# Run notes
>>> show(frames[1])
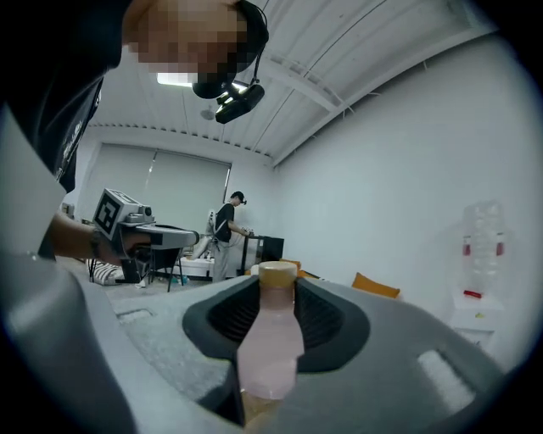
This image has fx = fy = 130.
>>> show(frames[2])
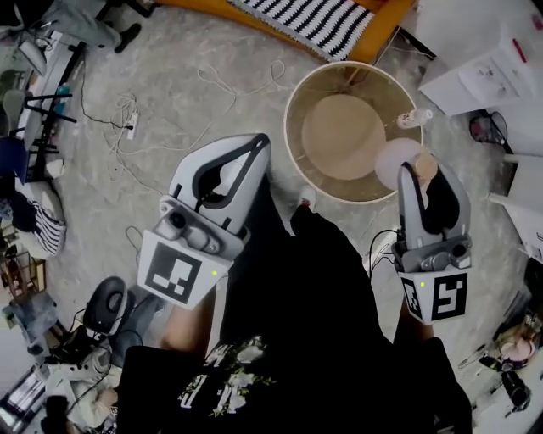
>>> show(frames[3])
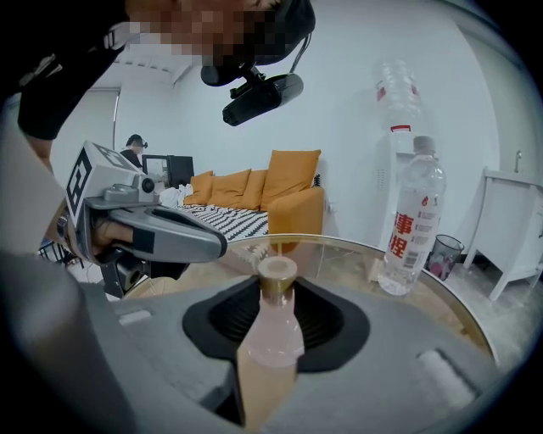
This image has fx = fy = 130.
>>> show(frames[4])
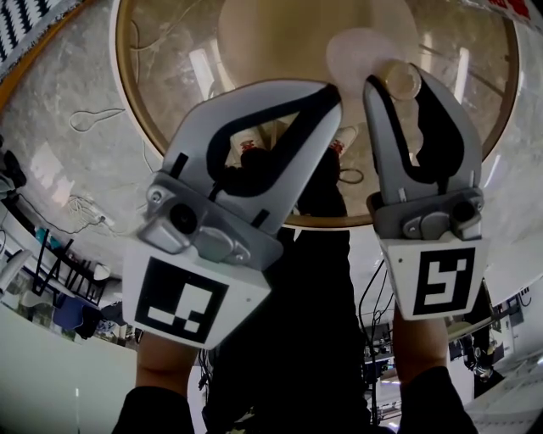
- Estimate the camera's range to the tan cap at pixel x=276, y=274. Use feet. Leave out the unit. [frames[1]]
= 0.3
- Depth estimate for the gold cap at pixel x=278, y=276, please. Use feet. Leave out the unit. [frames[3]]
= 0.3
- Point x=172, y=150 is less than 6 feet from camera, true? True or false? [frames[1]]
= False
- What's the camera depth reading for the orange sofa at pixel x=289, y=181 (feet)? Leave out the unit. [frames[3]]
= 3.0
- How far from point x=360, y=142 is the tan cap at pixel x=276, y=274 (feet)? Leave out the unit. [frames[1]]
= 5.8
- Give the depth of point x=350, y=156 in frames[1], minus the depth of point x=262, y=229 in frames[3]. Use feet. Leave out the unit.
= 2.4
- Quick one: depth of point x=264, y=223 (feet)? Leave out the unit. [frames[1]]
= 10.1
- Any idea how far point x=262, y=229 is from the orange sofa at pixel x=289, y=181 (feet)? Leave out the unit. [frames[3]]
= 1.4
